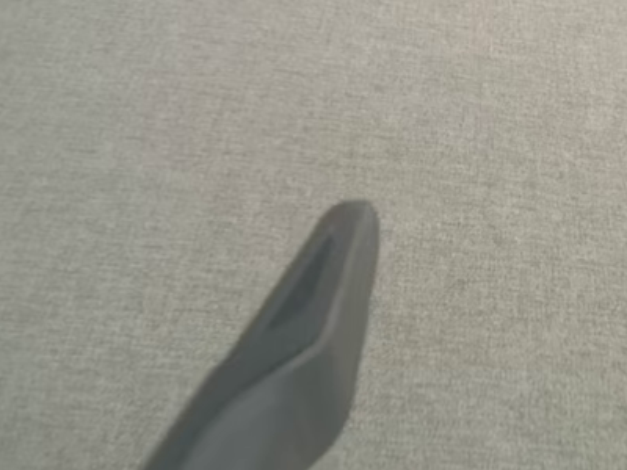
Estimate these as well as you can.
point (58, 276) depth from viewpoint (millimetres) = 213
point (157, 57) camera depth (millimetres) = 263
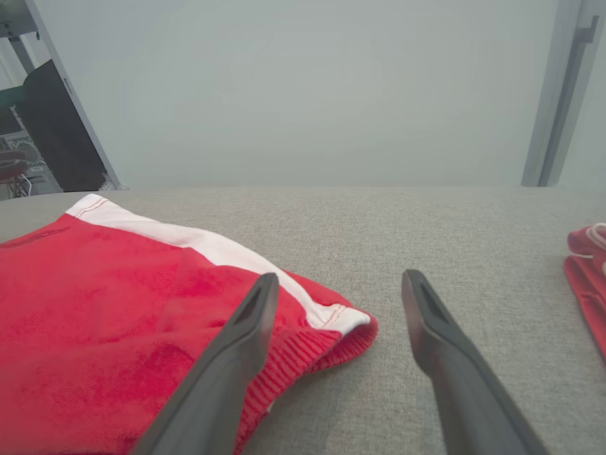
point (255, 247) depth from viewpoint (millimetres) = 256
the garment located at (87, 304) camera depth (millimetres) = 183
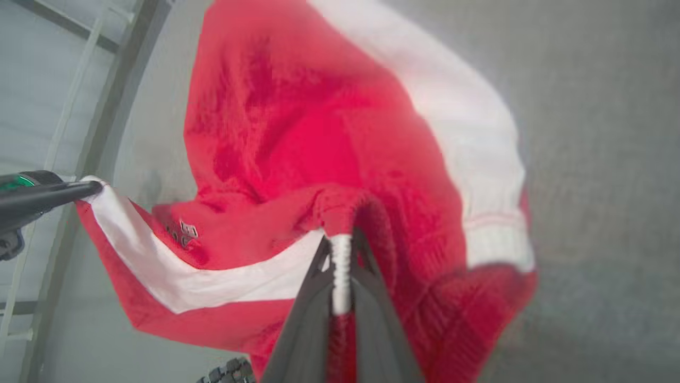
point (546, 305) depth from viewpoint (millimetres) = 94
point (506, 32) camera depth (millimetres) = 120
